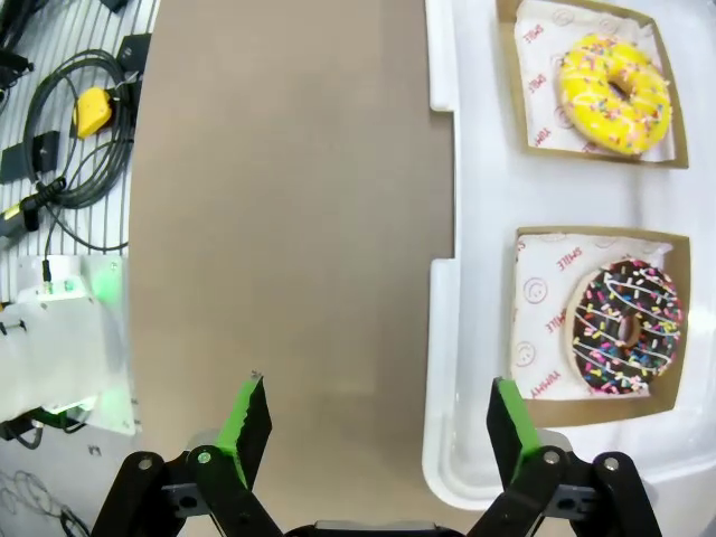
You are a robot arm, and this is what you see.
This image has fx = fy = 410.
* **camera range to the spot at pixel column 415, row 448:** 28.5 centimetres.
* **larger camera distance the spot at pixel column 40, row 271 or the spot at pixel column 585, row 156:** The spot at pixel column 40, row 271.
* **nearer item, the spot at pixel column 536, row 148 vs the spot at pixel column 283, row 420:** The spot at pixel column 536, row 148.
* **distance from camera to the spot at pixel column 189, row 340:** 29.6 centimetres.
